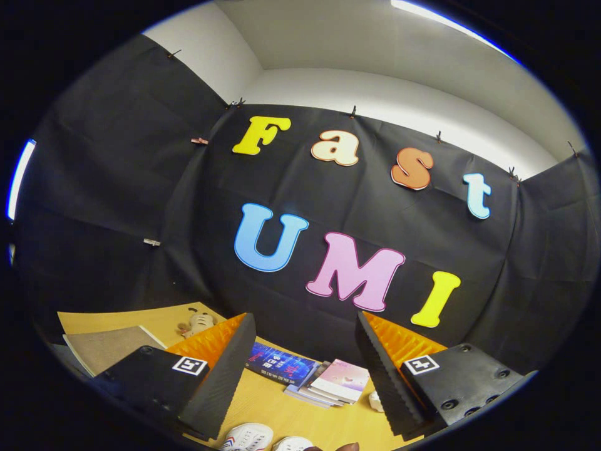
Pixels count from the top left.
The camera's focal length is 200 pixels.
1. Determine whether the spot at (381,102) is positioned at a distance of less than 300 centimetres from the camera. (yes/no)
yes
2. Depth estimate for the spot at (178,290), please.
105.3 centimetres or so.
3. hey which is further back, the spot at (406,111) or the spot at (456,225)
The spot at (406,111) is further.
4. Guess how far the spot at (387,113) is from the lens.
The spot at (387,113) sits about 100.9 centimetres away.
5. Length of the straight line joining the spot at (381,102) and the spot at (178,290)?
I'd say 188.2 centimetres.
